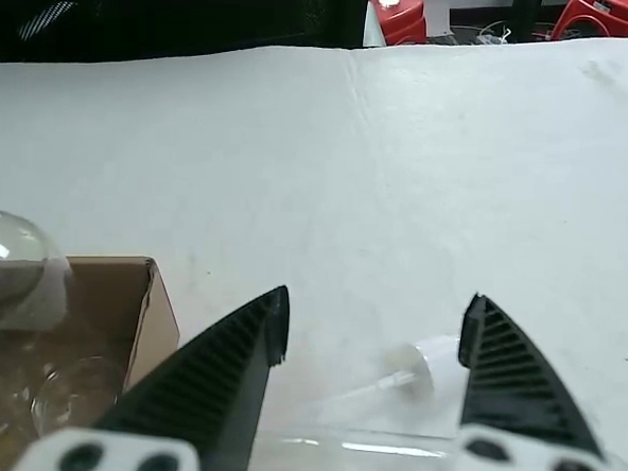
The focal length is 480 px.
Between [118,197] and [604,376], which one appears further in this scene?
[118,197]

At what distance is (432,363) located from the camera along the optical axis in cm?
21.2

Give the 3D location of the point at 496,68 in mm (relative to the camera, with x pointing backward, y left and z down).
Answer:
(-405, -155, -142)

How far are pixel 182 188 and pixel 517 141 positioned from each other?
0.755 ft

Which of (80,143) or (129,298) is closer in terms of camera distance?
(129,298)

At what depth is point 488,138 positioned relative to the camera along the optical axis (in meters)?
0.337

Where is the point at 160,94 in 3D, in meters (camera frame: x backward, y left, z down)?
(-0.363, 0.116, -0.107)

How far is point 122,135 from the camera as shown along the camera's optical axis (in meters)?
0.329

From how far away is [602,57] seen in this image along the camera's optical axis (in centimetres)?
42.2

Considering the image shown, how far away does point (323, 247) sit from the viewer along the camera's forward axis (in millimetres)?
264

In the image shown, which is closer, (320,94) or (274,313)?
(274,313)

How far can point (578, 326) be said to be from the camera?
235 mm

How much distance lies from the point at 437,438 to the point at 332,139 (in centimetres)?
20.6

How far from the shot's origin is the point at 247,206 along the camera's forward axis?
28.5 cm

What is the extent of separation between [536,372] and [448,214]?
193mm

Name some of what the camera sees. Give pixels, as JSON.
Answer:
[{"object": "clear bottle", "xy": [361, 451]}]

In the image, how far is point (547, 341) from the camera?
22.9cm

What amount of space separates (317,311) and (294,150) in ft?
0.424
